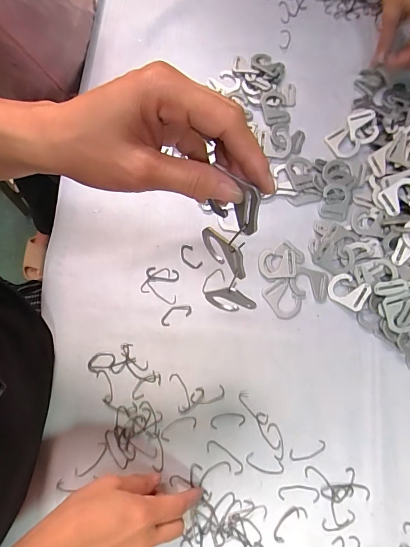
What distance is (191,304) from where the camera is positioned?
0.423 meters

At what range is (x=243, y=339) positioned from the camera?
0.415 meters

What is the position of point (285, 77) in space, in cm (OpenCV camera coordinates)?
(11.0, -26.7, 49.9)

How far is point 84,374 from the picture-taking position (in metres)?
0.401

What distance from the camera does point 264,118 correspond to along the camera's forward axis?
1.564ft

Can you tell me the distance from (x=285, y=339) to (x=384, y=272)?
0.137 m

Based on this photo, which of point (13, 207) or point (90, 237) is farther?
point (13, 207)

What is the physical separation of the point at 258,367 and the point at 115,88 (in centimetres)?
31.8

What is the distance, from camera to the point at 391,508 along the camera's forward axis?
1.231 feet

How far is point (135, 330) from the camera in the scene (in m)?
0.415

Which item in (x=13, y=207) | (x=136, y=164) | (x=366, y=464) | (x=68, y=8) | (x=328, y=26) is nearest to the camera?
(x=136, y=164)

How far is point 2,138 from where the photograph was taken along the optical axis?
0.201 m

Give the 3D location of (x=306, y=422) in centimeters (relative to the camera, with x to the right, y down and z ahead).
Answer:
(11.0, 16.1, 39.7)

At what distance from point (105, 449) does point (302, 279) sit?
288 millimetres

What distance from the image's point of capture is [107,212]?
0.446m

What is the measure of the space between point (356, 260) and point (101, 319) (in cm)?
30.7

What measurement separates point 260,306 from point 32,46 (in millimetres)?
388

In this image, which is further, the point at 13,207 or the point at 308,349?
the point at 13,207

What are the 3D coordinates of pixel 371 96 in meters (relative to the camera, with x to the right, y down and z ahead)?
(0.225, -0.239, 0.493)

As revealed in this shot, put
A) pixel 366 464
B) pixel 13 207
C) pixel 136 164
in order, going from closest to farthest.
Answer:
pixel 136 164 < pixel 366 464 < pixel 13 207

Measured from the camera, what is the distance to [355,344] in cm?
41.3

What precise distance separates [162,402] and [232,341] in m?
0.101

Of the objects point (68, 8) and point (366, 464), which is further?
point (68, 8)
